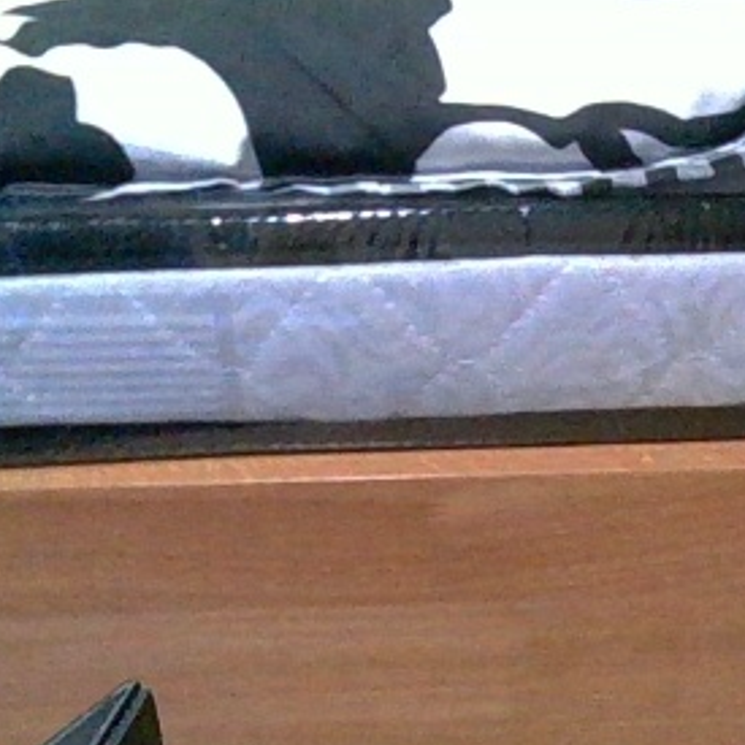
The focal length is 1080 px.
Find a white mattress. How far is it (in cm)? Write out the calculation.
Position in the image: (572, 334)
Edges: (501, 261), (506, 413)
Size in the image = sqrt((506 - 501)^2 + (413 - 261)^2) = 152 px
True size ≈ 5.4 cm
Distance = focal length * true size / size in the image = 1080 * 5.4 / 152 = 38.4 cm
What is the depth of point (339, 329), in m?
0.36
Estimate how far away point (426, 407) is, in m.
0.38
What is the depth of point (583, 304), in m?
0.36
